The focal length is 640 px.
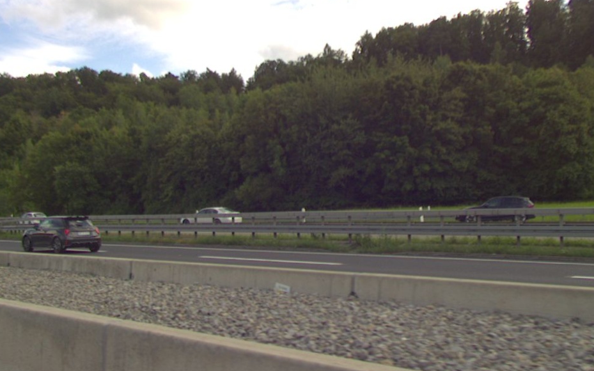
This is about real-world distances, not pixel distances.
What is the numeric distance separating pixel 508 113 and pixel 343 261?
48.8 meters

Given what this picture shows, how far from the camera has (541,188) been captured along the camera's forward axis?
2561 inches

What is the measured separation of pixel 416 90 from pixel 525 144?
38.9ft

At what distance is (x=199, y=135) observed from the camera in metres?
74.4

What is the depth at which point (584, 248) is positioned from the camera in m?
18.9

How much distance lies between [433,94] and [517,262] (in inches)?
1958

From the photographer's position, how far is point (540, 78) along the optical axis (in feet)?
245

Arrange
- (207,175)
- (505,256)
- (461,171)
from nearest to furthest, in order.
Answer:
(505,256), (461,171), (207,175)

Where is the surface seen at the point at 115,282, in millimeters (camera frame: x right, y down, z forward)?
(-2173, 1127, 7573)

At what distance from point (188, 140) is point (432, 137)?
28.9 m

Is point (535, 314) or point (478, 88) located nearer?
point (535, 314)

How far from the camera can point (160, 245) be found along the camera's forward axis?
101 ft

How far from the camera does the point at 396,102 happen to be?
6421cm

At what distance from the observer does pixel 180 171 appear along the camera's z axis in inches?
2919

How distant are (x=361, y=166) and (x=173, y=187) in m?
24.3

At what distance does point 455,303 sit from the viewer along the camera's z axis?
16.5 feet

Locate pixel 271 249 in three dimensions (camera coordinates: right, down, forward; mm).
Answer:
(-1042, 2535, 25977)

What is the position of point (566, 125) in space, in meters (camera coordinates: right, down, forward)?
(25.52, -5.55, 60.99)

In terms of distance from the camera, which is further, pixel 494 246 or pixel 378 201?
pixel 378 201

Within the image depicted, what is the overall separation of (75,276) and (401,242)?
16513 mm

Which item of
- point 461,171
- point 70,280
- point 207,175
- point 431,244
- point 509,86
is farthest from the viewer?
point 207,175

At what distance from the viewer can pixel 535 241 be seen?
20627 millimetres

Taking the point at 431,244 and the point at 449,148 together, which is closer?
the point at 431,244
